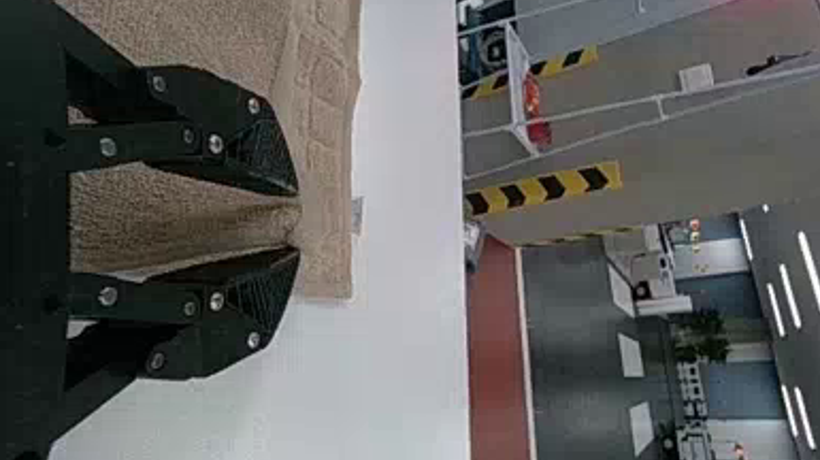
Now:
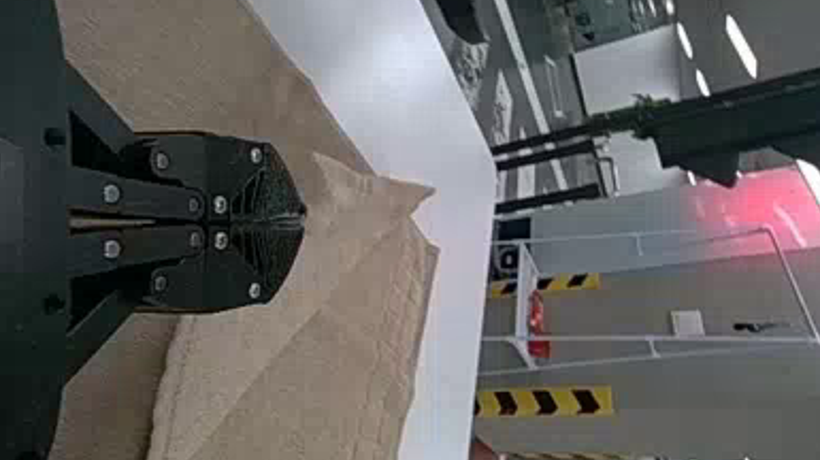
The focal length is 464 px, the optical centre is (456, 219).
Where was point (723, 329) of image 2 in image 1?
[735, 75]
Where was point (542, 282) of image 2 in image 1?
[534, 66]
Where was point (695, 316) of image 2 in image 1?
[705, 70]
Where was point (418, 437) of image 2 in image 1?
[381, 148]
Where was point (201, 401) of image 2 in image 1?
out of view
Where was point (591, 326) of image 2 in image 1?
[592, 103]
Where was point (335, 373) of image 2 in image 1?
[191, 14]
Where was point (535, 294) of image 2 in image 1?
[529, 78]
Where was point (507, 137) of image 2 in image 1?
out of view
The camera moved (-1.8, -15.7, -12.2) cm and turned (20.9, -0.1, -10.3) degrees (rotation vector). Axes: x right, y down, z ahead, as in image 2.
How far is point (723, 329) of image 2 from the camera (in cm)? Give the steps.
In image 1: (735, 75)
Lens distortion: small
Corrected for the turn = (735, 75) rotated by (-20.9, 0.1, 10.3) degrees = (735, 298)
Disparity in y = 298 - 329 = -31 px
Pixels from centre = 298 - 219 = 79 px
Depth = (focal length × move down - pixels from centre × move ahead) / disparity = (464 × (-15.7) - 79 × (-12.2)) / (-31) = (-7284.8 - (-963.8)) / (-31) = -6321 / (-31) = 203.9 cm
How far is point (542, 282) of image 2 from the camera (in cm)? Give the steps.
In image 1: (534, 66)
Lens distortion: small
Corrected for the turn = (534, 66) rotated by (-20.9, 0.1, 10.3) degrees = (541, 255)
Disparity in y = 255 - 282 = -27 px
Pixels from centre = 255 - 219 = 36 px
Depth = (focal length × move down - pixels from centre × move ahead) / disparity = (464 × (-15.7) - 36 × (-12.2)) / (-27) = (-7284.8 - (-439.2)) / (-27) = -6845.6 / (-27) = 253.5 cm
